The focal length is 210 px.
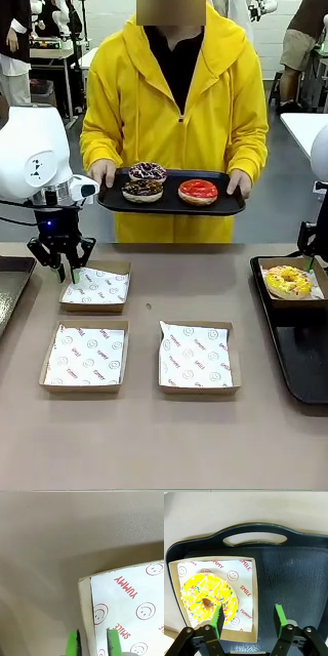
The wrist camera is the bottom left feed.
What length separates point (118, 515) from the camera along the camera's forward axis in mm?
144

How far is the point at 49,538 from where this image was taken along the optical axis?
0.487ft

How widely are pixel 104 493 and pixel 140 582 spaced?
74 millimetres

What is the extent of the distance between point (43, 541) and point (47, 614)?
6.1 centimetres

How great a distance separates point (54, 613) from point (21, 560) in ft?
0.170

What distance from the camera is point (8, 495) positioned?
137mm

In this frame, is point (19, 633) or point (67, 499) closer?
point (67, 499)

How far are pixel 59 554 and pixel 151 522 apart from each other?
7.4 centimetres

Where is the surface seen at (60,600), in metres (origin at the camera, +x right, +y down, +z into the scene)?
(-0.017, 0.021, 0.165)

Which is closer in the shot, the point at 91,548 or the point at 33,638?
the point at 91,548

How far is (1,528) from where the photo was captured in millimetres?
145

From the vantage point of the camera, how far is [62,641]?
0.178m

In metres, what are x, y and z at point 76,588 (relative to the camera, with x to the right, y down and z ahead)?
(-0.005, 0.012, 0.162)

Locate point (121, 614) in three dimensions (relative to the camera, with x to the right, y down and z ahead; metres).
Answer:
(0.034, 0.034, 0.169)

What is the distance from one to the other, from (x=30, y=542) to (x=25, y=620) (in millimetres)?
67

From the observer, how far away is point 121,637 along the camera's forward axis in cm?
17.8

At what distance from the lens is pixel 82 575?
0.158m

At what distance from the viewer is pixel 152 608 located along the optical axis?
16.8 cm

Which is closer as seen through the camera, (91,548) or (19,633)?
(91,548)

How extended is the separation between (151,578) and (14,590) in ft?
0.364

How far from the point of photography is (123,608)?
6.57 inches
